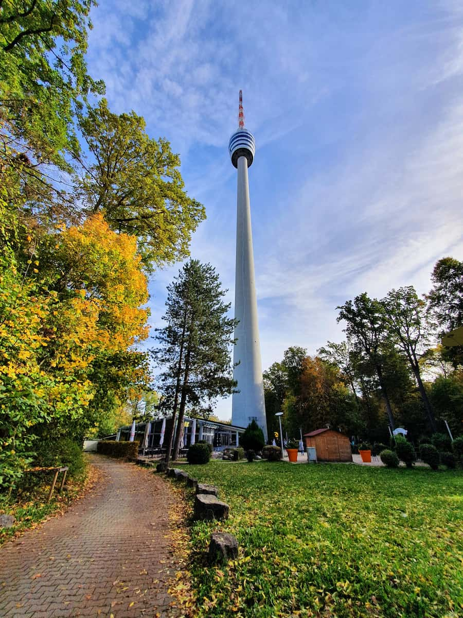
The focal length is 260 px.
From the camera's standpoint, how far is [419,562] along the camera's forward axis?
3529mm

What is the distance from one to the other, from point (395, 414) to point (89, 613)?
113 feet

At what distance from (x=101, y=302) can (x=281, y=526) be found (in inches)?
271

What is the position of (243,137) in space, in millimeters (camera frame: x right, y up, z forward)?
(1971, 29213, 44156)

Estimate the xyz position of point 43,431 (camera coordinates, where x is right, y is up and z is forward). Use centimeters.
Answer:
(-528, -343, 728)

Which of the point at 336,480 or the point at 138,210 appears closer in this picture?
the point at 336,480

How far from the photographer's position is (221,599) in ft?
9.46

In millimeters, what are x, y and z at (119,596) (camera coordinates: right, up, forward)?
(-1299, -3337, 3012)

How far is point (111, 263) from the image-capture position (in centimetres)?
784

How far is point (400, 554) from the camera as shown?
12.3 ft

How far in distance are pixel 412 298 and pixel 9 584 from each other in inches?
1331

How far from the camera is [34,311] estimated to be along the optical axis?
14.1 ft

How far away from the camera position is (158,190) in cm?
1085

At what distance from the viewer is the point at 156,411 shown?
52.3 ft

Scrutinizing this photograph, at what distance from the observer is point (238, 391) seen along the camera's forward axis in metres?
18.8

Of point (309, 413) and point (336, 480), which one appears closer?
point (336, 480)

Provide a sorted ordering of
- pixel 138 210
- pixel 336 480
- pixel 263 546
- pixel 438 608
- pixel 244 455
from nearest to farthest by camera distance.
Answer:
pixel 438 608
pixel 263 546
pixel 336 480
pixel 138 210
pixel 244 455

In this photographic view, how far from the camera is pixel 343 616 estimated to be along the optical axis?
101 inches

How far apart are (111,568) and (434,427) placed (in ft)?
90.0

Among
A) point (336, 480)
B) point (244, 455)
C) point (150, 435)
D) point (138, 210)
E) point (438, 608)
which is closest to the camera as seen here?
point (438, 608)

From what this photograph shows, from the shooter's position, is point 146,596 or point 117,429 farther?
point 117,429

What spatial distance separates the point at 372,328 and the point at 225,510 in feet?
100

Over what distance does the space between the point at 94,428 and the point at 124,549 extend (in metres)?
5.07
